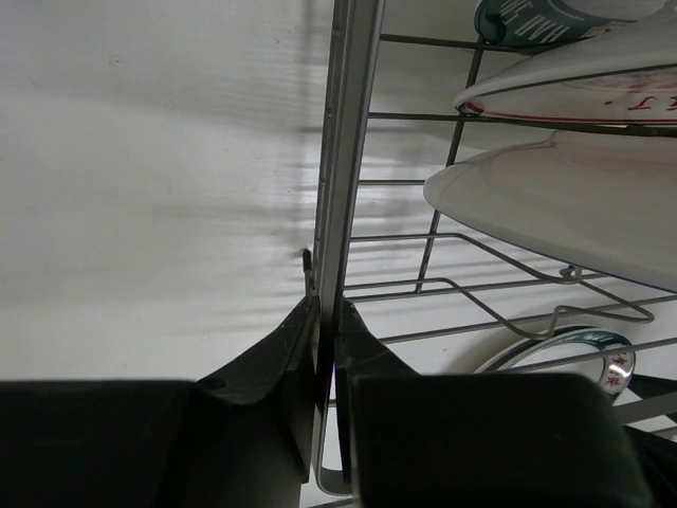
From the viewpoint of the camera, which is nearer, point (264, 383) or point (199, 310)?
point (264, 383)

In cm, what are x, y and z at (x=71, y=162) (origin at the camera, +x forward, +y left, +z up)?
(17.1, 11.3, 4.1)

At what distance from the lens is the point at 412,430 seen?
3.1 cm

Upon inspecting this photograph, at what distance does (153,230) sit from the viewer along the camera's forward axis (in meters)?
0.20

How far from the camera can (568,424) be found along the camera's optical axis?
0.03m

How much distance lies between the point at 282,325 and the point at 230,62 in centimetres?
11.6

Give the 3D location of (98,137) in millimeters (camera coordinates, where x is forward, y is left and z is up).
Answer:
(168, 100, 50)

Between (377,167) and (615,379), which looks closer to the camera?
(377,167)

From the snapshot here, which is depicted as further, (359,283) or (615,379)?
(615,379)

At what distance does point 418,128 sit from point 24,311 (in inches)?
8.44

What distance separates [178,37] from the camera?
0.512 feet

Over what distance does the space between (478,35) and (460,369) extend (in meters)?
0.26

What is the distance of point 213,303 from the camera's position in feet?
0.77

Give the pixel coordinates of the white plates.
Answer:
(571, 191)

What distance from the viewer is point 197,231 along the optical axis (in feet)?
0.67

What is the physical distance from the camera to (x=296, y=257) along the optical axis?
232 millimetres

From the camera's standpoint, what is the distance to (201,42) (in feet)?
0.52

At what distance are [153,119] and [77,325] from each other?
0.396 feet
